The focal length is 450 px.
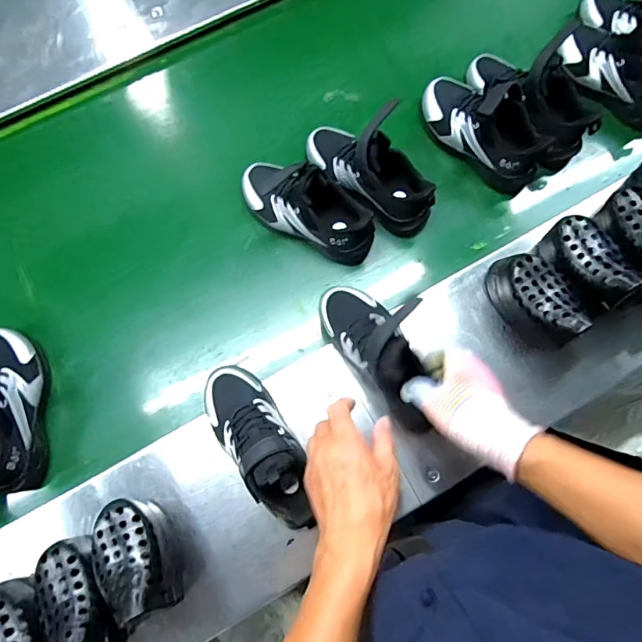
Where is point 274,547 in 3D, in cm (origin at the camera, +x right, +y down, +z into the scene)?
(-5.8, 28.1, 55.9)

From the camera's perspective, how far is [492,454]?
0.41 metres

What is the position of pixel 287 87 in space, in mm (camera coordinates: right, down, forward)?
(-55, -385, 740)

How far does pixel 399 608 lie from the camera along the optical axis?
1.102 ft

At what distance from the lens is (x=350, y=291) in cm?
59.0

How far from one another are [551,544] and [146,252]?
2.221 feet

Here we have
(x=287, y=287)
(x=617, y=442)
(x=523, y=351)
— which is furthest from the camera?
(x=617, y=442)

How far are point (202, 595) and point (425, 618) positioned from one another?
34.9 cm

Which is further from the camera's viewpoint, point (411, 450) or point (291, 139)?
point (291, 139)

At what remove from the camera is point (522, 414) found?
0.61 meters

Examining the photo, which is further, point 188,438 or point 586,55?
point 586,55

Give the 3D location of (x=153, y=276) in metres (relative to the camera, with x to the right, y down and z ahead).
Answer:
(-0.276, -0.074, 0.742)

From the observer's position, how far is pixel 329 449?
1.379 ft

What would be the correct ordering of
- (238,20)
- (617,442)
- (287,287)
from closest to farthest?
(287,287) < (238,20) < (617,442)

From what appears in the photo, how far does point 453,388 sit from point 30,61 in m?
0.84

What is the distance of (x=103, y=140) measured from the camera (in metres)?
0.74

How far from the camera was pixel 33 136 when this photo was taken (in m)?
0.73

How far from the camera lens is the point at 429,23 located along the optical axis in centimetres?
76.3

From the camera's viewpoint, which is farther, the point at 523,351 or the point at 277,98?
the point at 277,98

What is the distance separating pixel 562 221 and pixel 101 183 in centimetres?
69.8

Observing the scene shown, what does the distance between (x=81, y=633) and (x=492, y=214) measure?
74.1 centimetres

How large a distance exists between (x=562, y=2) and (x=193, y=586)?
1.07m

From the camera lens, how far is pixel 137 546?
0.47 metres
